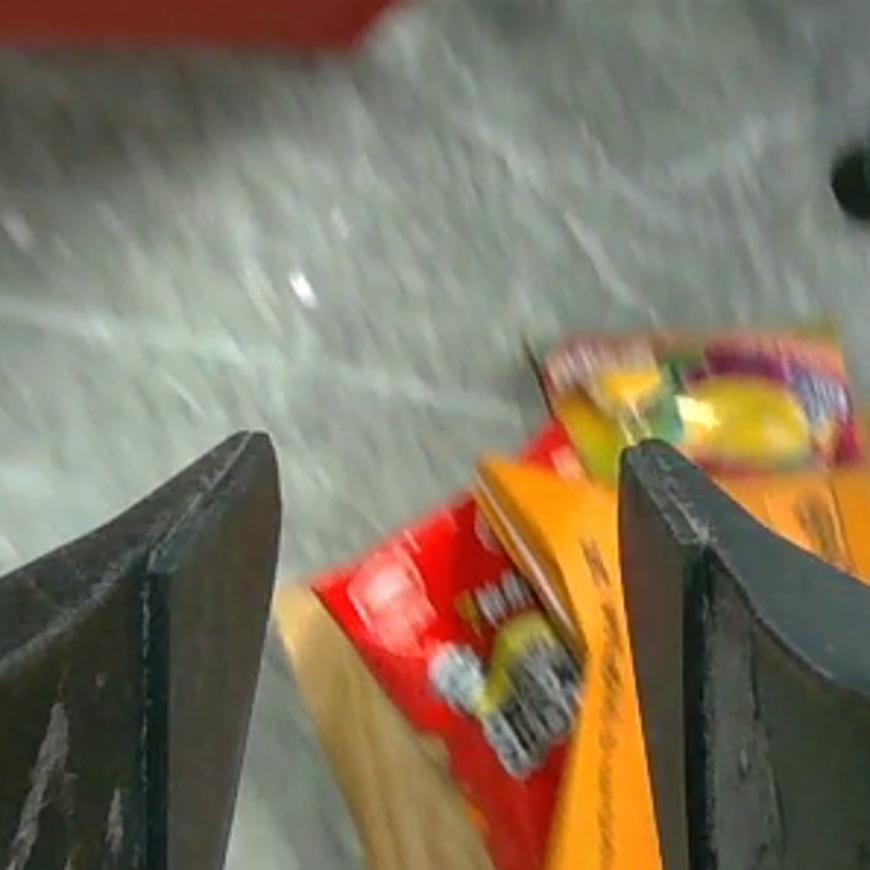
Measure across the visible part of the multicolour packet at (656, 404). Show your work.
Physical span ≈ 11.5 cm
Endpoints: (551, 408), (849, 397)
Span in the image = √((849 - 551)² + (408 - 397)²) = 298 px
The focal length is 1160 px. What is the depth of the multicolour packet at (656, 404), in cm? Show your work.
Distance from the camera = focal length · physical span / span in the image = 1160 · 11.5 / 298 = 44.8 cm
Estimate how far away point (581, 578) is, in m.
0.29
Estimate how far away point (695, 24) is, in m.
0.52
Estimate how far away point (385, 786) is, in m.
0.35
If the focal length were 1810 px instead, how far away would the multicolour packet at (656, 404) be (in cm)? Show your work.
Distance from the camera = focal length · physical span / span in the image = 1810 · 11.5 / 298 = 69.8 cm
